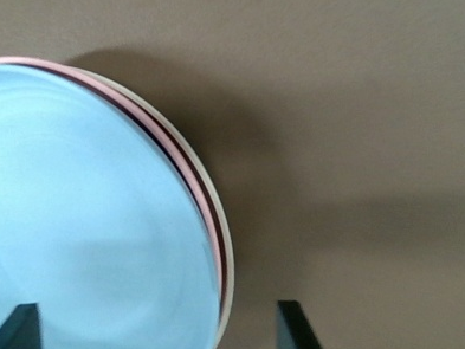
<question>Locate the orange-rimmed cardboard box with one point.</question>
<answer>no orange-rimmed cardboard box in this image</answer>
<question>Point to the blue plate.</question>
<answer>(62,253)</answer>
